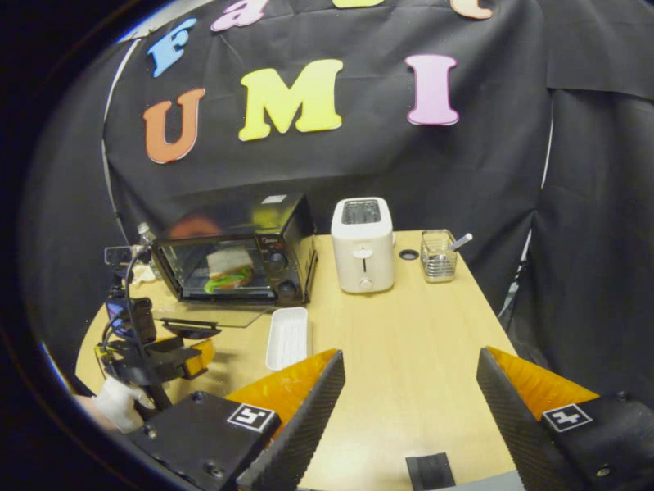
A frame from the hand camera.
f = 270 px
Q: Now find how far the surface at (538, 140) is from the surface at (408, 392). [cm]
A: around 90.9 cm
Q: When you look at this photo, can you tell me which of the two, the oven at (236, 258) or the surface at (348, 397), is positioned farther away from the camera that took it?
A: the oven at (236, 258)
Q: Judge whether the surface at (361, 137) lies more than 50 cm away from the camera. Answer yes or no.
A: yes
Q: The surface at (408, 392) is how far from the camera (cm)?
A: around 29.8 cm
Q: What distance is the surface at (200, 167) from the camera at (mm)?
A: around 844 mm
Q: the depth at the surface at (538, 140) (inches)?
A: around 23.1 in
